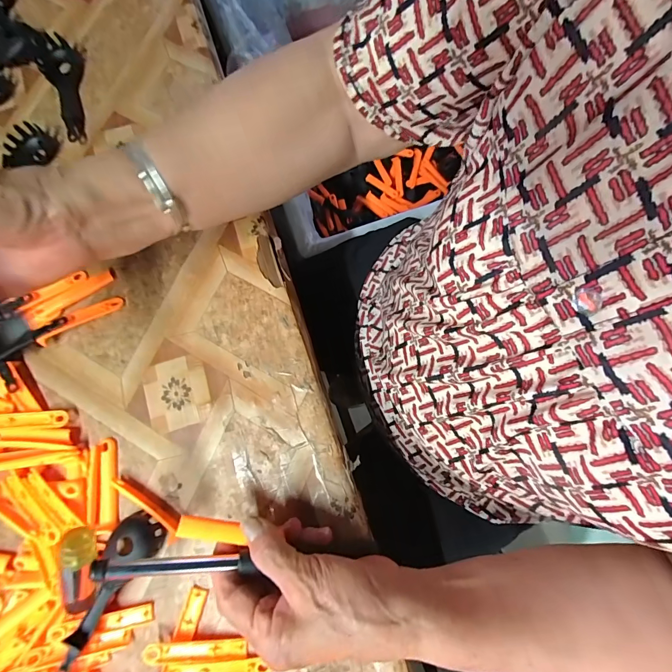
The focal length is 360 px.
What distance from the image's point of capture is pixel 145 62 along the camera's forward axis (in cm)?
41.5

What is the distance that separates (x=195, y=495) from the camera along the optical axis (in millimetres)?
305

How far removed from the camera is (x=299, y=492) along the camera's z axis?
296 mm

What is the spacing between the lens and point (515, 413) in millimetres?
226

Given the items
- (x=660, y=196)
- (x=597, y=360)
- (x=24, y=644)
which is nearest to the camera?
(x=660, y=196)

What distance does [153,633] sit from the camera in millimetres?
283

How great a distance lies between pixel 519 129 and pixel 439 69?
6.7 cm

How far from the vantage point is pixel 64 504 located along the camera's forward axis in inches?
11.91

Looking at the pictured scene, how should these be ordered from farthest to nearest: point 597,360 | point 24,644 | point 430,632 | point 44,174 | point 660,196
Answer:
point 24,644
point 44,174
point 430,632
point 597,360
point 660,196

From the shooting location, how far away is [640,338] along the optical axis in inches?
6.03

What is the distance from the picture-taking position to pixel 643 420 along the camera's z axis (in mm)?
160

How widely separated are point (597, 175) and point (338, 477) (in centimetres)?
26.3

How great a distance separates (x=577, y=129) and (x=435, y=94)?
104 millimetres

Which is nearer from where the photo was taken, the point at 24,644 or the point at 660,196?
the point at 660,196

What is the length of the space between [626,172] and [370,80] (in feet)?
0.587

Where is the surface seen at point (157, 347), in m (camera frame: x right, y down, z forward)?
(-0.164, 0.012, 0.338)

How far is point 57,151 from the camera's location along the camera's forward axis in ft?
1.286

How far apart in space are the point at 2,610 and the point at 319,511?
26.6 centimetres

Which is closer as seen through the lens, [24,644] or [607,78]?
[607,78]

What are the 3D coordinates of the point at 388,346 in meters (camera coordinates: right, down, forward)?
(0.052, 0.012, 0.345)

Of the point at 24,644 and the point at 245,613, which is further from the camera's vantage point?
the point at 24,644

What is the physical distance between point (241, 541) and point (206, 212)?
0.801 ft

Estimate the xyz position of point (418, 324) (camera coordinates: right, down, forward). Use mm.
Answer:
(68, -8, 289)
